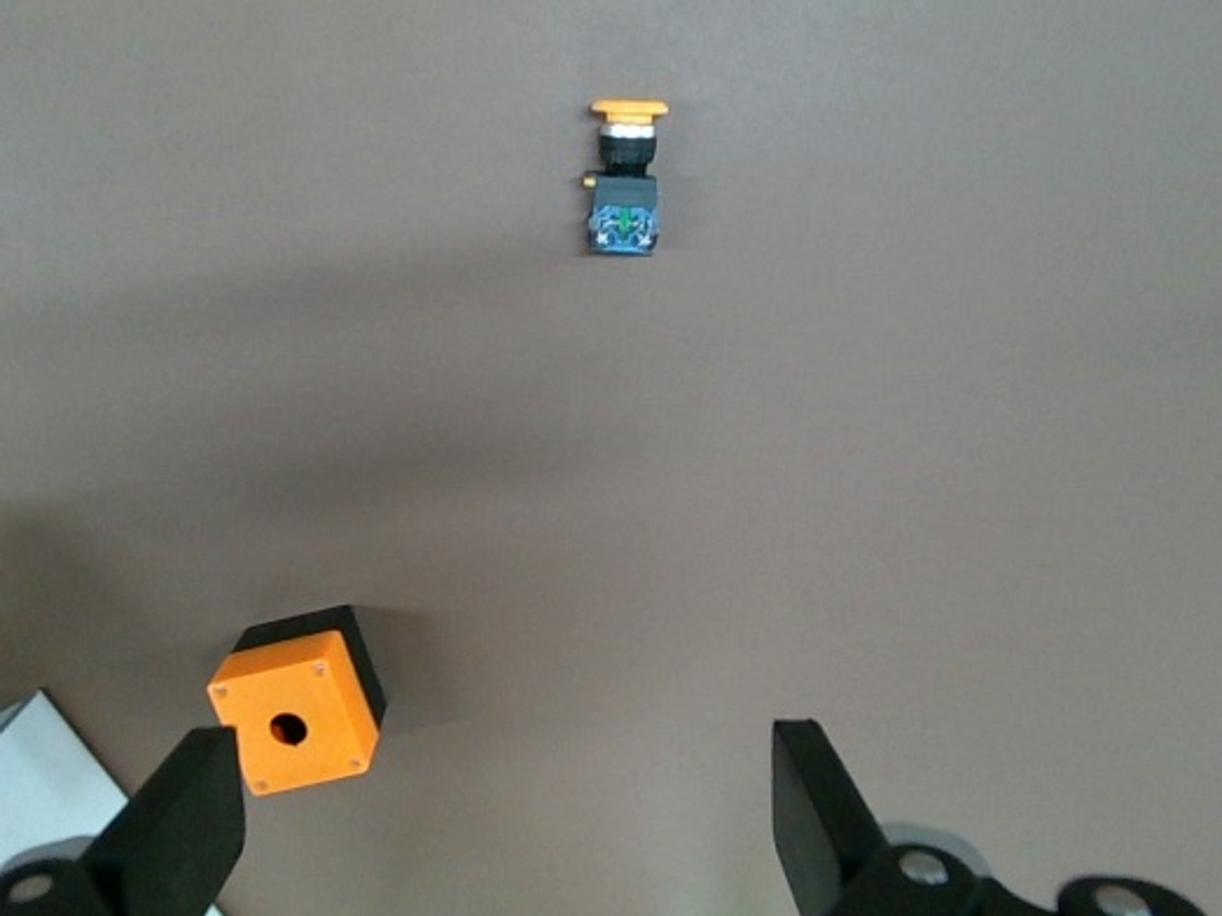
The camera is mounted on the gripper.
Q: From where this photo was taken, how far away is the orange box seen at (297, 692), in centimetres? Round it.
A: 50 centimetres
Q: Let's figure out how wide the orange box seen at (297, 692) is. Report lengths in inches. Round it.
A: 4 inches
